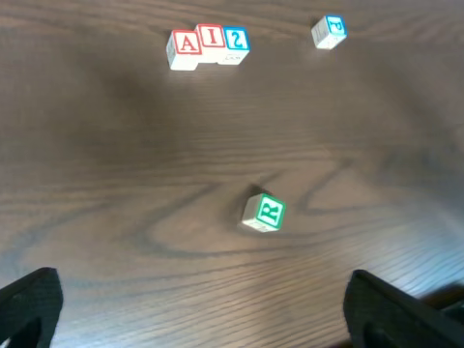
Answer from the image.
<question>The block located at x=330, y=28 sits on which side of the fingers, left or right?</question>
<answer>Pretty sure it's right.</answer>
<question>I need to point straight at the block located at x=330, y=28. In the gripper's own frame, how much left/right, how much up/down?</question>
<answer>Move the gripper 0.169 meters to the right and 0.065 meters up.</answer>
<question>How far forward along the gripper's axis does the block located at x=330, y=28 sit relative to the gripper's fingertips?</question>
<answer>Looks like 0.380 meters.</answer>
